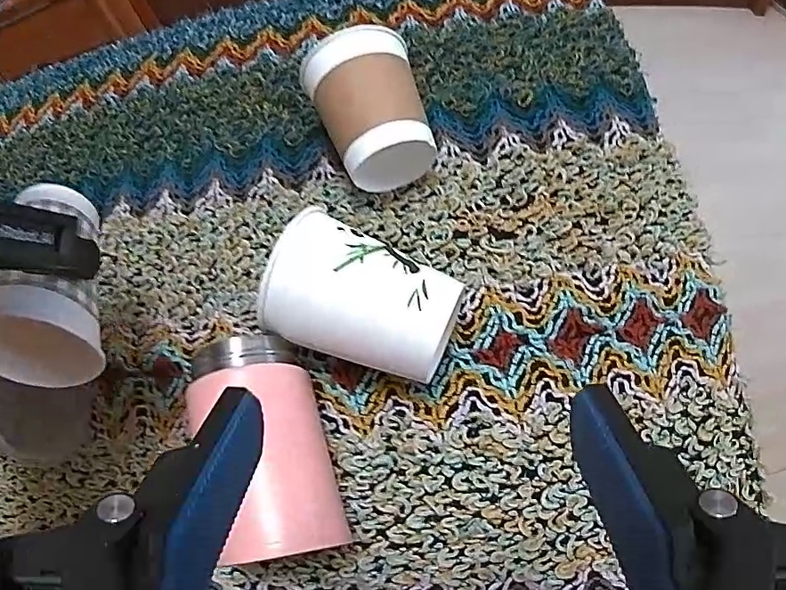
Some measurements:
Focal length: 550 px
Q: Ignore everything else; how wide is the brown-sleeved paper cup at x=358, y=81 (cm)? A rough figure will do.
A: 6cm.
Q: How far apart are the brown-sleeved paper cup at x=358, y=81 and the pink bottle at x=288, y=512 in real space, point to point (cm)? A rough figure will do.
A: 23cm.
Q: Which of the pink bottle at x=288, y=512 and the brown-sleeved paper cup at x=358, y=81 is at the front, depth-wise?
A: The pink bottle.
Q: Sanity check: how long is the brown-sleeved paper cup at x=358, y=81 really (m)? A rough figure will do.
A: 0.10m.
